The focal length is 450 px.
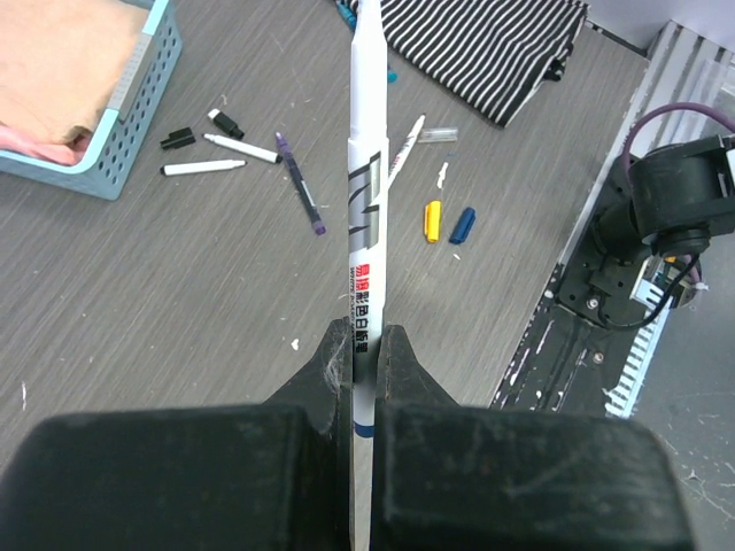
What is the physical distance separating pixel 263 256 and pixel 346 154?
140mm

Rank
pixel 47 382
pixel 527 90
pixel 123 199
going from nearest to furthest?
pixel 47 382 → pixel 123 199 → pixel 527 90

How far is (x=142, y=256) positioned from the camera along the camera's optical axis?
43.0 cm

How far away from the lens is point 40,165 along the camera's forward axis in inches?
14.03

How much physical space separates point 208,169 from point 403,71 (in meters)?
0.243

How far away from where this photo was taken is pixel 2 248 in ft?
1.373

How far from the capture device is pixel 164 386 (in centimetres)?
40.5

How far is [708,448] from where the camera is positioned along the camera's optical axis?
0.441 m

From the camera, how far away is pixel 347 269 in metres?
0.448

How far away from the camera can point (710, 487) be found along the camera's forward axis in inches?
17.02

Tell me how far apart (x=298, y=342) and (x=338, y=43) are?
339mm

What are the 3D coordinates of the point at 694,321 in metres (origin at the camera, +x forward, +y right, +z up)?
(0.473, 0.347, -0.047)

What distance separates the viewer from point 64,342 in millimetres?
405

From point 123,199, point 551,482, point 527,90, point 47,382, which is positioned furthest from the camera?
point 527,90

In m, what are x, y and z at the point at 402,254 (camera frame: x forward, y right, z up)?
(0.458, 0.035, 0.023)

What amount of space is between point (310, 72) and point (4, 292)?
0.373 metres

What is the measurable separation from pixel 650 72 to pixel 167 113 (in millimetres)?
565

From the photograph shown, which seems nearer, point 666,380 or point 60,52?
point 60,52

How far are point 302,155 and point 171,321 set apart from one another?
0.694 feet

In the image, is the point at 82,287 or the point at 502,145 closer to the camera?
the point at 82,287

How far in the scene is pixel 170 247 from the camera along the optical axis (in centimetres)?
43.5

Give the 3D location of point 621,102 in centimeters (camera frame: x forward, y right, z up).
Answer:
(52.9, 30.2, 20.8)

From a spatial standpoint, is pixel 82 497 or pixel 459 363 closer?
pixel 82 497
